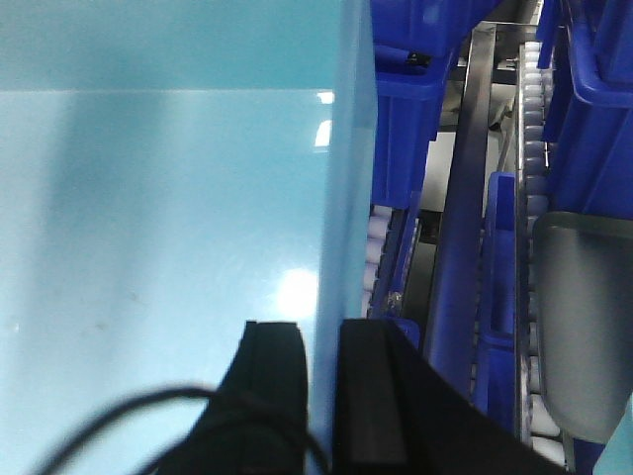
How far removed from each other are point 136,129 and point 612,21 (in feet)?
1.262

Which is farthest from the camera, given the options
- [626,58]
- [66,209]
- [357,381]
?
[626,58]

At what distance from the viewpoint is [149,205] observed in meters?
0.227

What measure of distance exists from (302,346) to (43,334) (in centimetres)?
19.0

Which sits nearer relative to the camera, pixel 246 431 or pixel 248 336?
pixel 246 431

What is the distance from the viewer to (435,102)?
17.76 inches

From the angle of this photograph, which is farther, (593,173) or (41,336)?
(593,173)

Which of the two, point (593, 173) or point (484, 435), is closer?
point (484, 435)

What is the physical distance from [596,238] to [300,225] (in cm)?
41.8

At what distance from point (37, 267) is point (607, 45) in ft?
1.456

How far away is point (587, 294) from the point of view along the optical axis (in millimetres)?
479

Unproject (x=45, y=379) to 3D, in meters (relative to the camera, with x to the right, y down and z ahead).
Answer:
(-0.132, 0.077, 0.242)

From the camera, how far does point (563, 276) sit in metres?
0.495

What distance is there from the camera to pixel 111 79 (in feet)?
0.809

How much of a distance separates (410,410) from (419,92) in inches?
15.63

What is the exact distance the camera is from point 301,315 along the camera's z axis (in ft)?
0.739

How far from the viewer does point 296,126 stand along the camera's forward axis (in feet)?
0.796

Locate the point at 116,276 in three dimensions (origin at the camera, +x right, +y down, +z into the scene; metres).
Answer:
(-0.093, 0.025, 0.230)

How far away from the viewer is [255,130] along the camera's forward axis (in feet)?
0.785

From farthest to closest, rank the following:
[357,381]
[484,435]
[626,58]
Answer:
[626,58] → [357,381] → [484,435]

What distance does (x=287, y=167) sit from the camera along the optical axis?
0.235 meters

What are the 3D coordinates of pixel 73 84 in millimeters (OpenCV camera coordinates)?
(-121, -69, 247)
